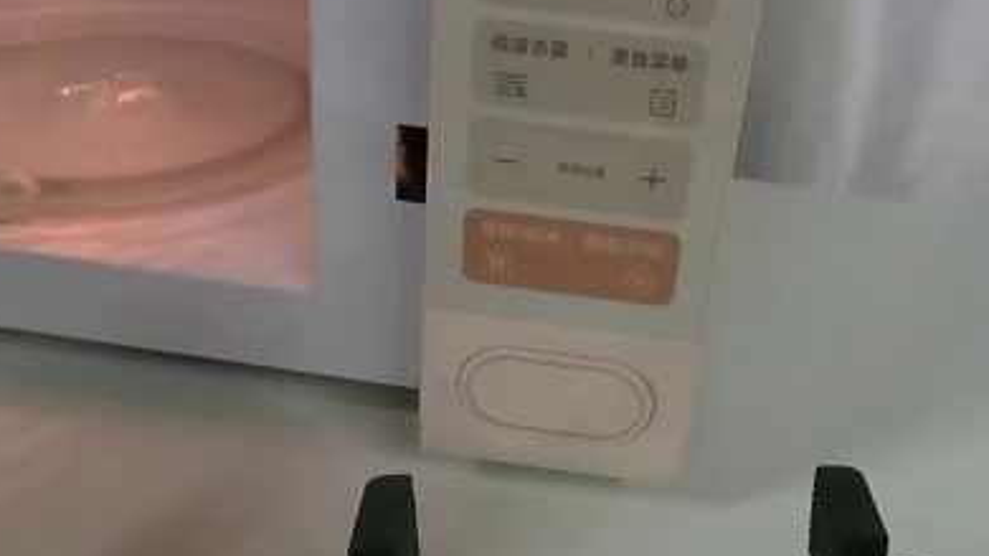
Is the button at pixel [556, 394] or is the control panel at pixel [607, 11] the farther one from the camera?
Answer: button
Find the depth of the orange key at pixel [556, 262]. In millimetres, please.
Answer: 274
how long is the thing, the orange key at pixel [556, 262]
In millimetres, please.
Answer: 59
